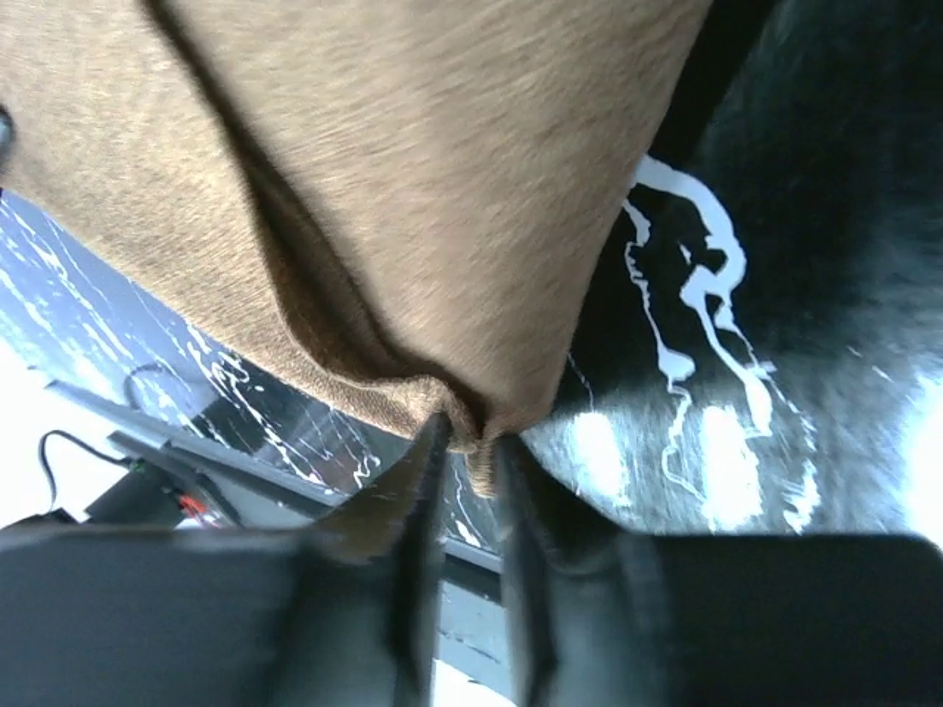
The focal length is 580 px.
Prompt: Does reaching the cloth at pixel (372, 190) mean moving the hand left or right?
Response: left

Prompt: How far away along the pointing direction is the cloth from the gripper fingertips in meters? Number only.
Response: 0.020

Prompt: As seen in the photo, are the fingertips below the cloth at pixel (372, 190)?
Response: yes

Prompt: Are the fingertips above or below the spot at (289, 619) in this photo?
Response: above

